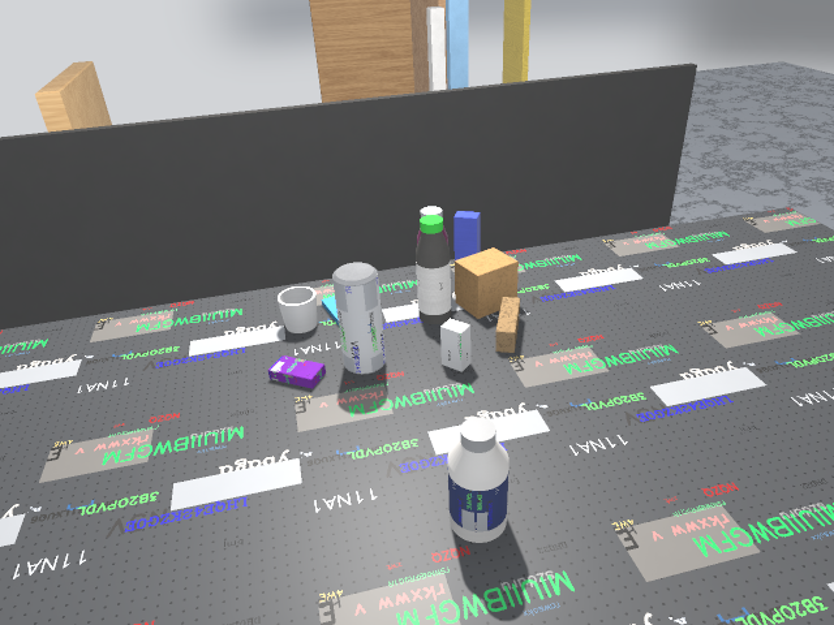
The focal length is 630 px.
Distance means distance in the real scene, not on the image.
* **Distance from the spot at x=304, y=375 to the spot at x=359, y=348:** 0.075 m
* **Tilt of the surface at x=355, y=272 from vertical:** 90 degrees
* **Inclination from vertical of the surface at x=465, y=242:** 0 degrees
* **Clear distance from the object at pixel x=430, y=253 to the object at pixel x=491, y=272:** 0.020 m
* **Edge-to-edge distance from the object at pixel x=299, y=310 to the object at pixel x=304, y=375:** 0.070 m
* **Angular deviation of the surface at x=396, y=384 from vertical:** 90 degrees
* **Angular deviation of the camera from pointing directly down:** 58 degrees
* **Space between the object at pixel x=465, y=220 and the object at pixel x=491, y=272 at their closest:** 0.069 m
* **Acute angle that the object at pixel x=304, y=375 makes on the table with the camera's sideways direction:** 22 degrees
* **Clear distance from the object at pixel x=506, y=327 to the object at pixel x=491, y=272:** 0.014 m
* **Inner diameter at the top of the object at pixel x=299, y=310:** 0.046 m
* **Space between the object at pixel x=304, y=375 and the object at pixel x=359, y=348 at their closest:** 0.024 m
